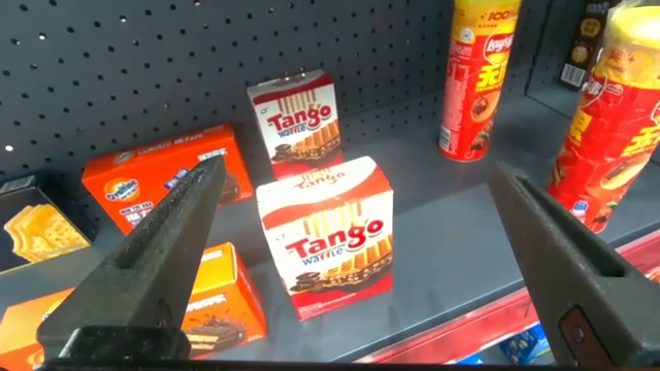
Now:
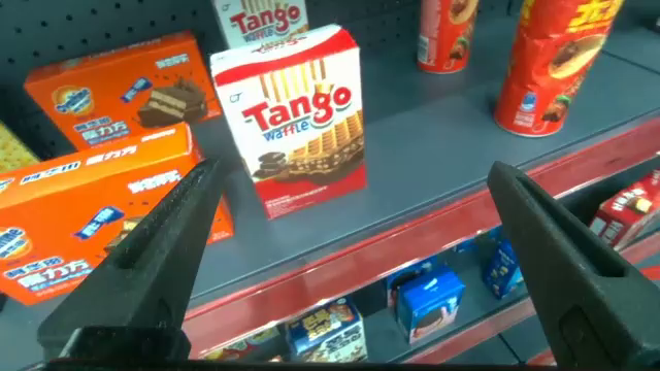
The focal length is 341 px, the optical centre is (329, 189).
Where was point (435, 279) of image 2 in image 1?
hidden
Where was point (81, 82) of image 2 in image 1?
[131, 175]
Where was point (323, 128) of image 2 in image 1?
[356, 251]
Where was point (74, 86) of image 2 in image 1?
[124, 178]
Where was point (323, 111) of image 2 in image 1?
[357, 239]
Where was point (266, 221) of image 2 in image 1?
[298, 322]
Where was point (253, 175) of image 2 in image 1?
[289, 289]
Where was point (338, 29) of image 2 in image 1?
[374, 166]
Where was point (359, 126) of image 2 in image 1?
[388, 245]
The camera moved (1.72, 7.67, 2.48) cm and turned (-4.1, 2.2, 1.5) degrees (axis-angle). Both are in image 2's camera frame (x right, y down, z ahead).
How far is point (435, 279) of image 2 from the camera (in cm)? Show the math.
In image 1: hidden, so can't triangulate
Estimated depth ≈ 56.3 cm
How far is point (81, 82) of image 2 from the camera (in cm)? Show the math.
In image 1: (131, 175)
Lens distortion: small
Corrected for the turn = (131, 175) rotated by (4.1, -2.2, -1.5) degrees = (111, 155)
Shift in y = 155 - 82 = 73 px
Pixels from centre = 155 - 189 = -34 px
Depth = (focal length * move down - pixels from centre * move ahead) / shift = (341 * 7.67 - (-34) * 2.48) / 73 = (2615.47 - (-84.32)) / 73 = 2699.79 / 73 = 37.0 cm
